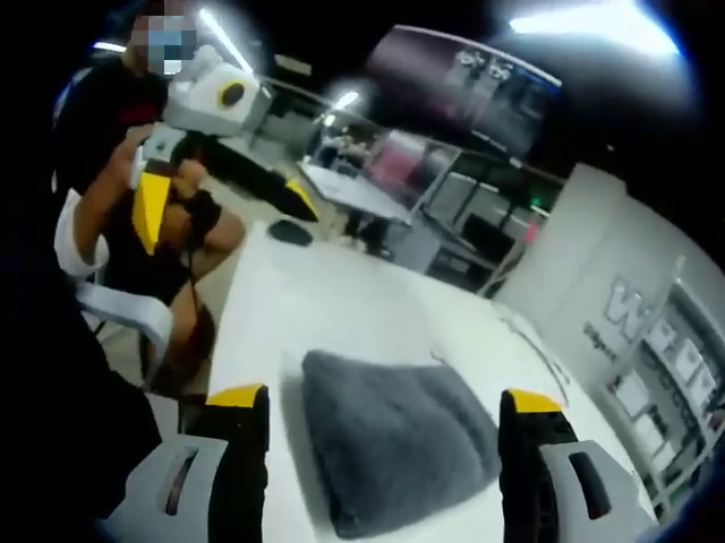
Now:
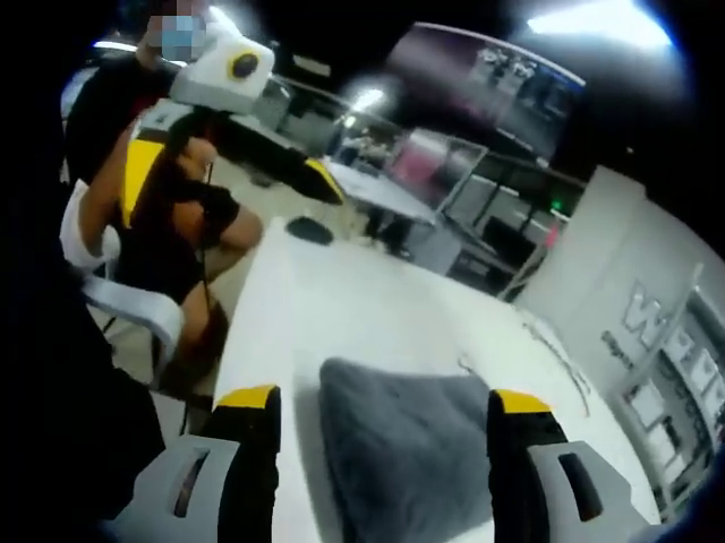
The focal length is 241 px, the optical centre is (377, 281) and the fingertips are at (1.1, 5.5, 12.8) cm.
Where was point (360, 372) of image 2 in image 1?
[340, 363]
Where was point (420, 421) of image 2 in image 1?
[395, 406]
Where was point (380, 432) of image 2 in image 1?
[358, 417]
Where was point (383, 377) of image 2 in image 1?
[361, 367]
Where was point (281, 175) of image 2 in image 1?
[265, 195]
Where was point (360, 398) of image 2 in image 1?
[340, 386]
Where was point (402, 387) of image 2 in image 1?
[379, 376]
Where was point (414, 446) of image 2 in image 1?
[389, 428]
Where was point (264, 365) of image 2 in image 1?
[250, 364]
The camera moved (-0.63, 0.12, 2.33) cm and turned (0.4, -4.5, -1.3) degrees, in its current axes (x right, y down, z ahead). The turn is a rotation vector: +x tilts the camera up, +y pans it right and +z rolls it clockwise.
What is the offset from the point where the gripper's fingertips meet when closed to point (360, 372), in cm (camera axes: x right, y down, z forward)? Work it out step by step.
Same point in image 1: (340, 363)
Lens distortion: small
Corrected for the turn = (340, 363) rotated by (-0.4, 4.5, 1.3) degrees = (357, 363)
Parallax in y = 363 - 372 = -9 px, too small to triangulate
Depth by eye ≈ 18.9 cm
Right of the camera ≈ -1.4 cm
Down from the camera ≈ 7.5 cm
From the fingertips = (right, down, depth) - fingertips = (-1.4, 7.5, 18.9) - (1.1, 5.5, 12.8) = (-2.5, 2.0, 6.1) cm
Between the fingers? no
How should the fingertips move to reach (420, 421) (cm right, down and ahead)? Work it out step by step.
Same point in image 1: (395, 406)
Lens distortion: too large to triangulate
Depth by eye ≈ 17.3 cm
Right of the camera ≈ 3.6 cm
Down from the camera ≈ 11.5 cm
From the fingertips = (right, down, depth) - fingertips = (3.6, 11.5, 17.3) - (1.1, 5.5, 12.8) = (2.5, 6.0, 4.5) cm
Between the fingers? no
